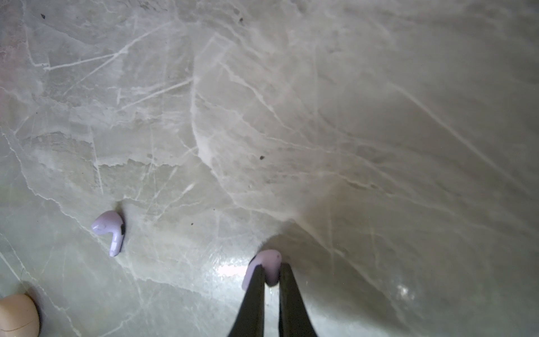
**So how far away from us is the lavender earbud at (109, 222) in this picture in m? Round it. Answer in JSON.**
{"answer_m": 0.13}

**Is the lavender earbud at (109, 222) positioned to the left or right of the gripper in this frame? Answer in JSON.**
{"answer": "left"}

